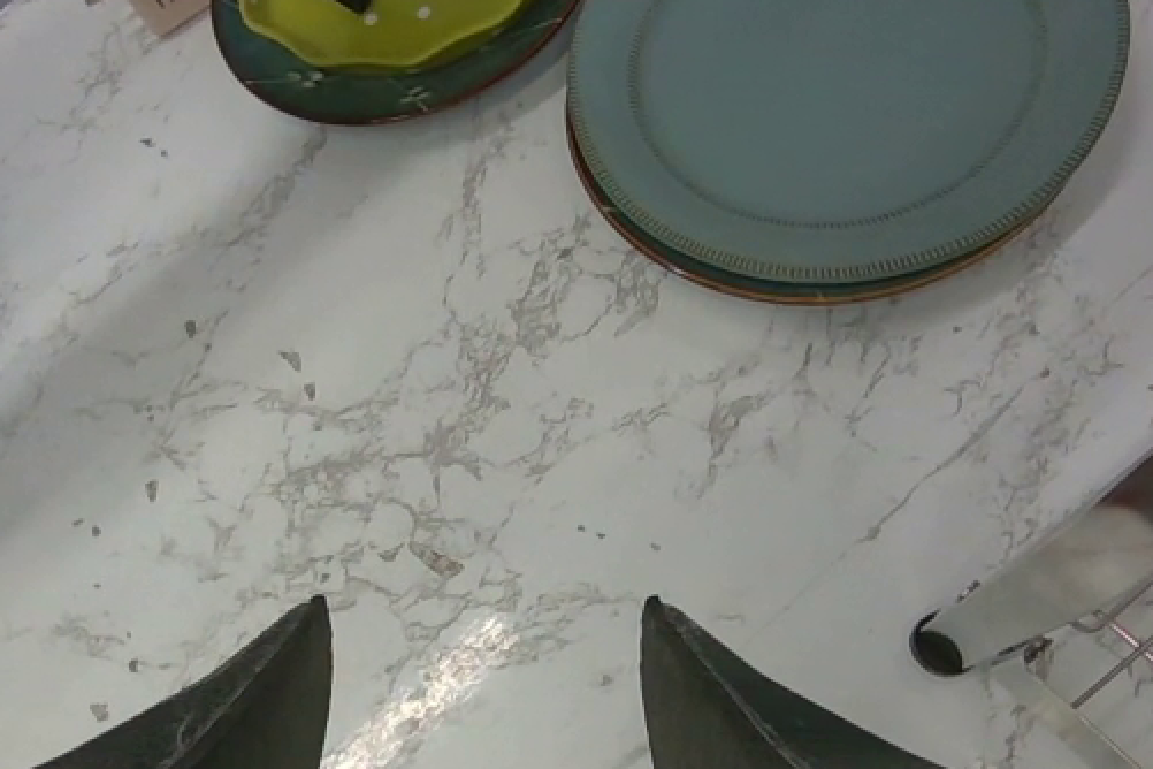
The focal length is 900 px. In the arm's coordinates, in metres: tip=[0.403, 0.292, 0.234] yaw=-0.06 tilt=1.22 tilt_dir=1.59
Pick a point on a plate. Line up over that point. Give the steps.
Plate: at (802, 113)
Where the gripper would land: (607, 739)
Error right in the image ≈ 0.100 m
Error up in the image ≈ 0.253 m
Image right, in the arm's axes = (cos(yaw), sin(yaw)) = (cos(-0.06), sin(-0.06)) = (0.998, -0.060)
Image up, in the arm's axes = (-sin(yaw), cos(yaw)) = (0.060, 0.998)
Move = error right × image right + error up × image up = 0.100 × (0.998, -0.060) + 0.253 × (0.060, 0.998) = (0.115, 0.246) m
Target = tip + move = (0.403, 0.292) + (0.115, 0.246) = (0.518, 0.538) m
Length of the move = √(0.115² + 0.246²) = 0.272 m
Lined up to begin with (within 0.02 m)? 0.272 ≥ 0.02, so no
